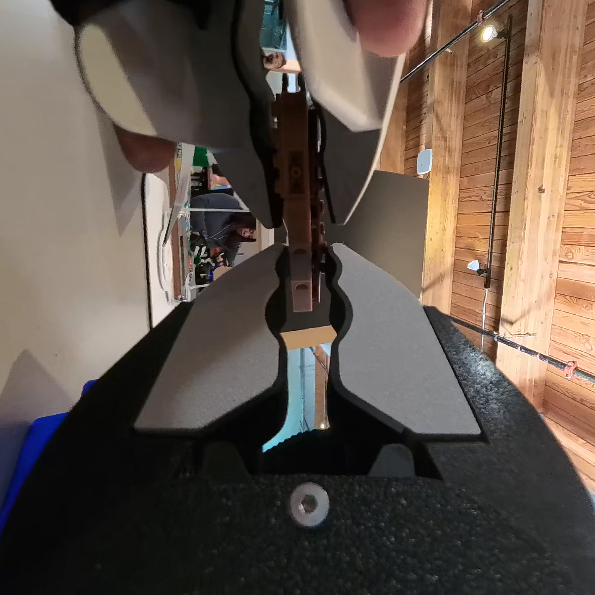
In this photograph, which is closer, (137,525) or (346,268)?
(137,525)

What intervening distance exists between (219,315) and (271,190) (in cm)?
4.9

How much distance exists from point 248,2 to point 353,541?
0.420 ft

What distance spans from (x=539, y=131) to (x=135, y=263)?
115.95 inches

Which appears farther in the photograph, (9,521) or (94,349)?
(94,349)

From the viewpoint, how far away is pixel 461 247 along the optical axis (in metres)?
3.627

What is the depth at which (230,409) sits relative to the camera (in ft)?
0.228

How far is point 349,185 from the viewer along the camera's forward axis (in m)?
0.104

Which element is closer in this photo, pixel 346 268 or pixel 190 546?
pixel 190 546

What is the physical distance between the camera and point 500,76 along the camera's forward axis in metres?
2.921

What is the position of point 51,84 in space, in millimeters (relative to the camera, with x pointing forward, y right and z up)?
(185, -138, 121)

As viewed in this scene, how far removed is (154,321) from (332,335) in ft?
1.063

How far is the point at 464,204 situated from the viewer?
11.583 ft

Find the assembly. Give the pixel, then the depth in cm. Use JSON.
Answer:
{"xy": [293, 172], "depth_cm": 10.4}

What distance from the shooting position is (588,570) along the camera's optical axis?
0.050 m

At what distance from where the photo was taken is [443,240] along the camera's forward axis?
3680mm

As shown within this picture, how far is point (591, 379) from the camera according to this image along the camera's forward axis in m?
1.885

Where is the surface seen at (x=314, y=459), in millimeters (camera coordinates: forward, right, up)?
(107, 5, -48)
